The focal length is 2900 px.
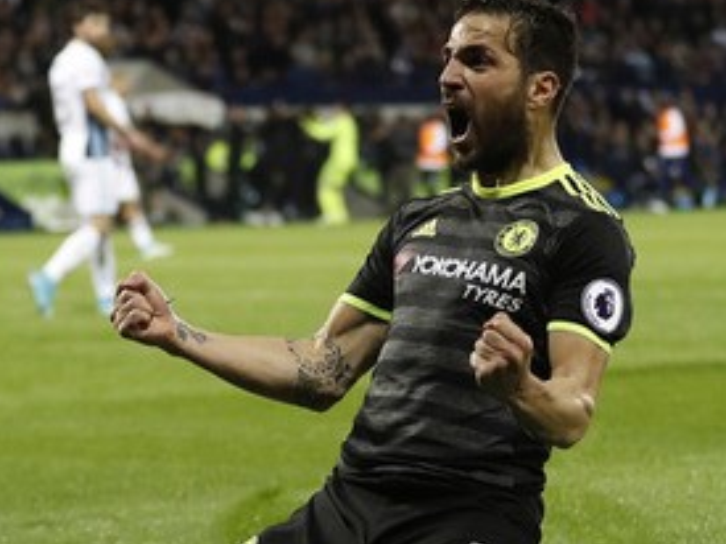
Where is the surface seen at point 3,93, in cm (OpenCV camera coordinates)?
(-596, -296, 4806)

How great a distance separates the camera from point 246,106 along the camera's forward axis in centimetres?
5036

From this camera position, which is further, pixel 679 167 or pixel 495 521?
pixel 679 167

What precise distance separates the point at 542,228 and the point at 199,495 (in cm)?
468

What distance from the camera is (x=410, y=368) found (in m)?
6.67

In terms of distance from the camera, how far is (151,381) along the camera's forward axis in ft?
53.8

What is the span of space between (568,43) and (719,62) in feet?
174

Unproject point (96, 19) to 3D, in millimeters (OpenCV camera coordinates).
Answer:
(-1990, -1882, 21624)

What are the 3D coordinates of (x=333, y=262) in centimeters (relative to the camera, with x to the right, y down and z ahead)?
(-30, -10, 3013)

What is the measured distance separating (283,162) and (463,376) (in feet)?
135

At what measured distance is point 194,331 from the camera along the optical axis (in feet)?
22.0

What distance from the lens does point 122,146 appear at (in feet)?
76.7

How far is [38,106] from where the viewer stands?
47222 mm

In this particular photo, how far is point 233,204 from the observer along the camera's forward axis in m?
47.4

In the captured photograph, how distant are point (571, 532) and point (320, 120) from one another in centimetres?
3840

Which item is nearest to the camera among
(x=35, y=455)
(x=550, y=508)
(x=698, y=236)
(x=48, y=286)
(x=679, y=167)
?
(x=550, y=508)

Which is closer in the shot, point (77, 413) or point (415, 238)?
point (415, 238)

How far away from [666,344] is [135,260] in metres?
14.5

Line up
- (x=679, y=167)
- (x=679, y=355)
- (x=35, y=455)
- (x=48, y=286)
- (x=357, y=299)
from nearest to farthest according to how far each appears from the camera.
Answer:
(x=357, y=299) < (x=35, y=455) < (x=679, y=355) < (x=48, y=286) < (x=679, y=167)

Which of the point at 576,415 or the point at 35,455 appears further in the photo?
the point at 35,455

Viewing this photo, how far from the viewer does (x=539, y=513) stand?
22.1ft

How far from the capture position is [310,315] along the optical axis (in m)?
21.0

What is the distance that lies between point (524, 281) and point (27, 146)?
39.9 meters
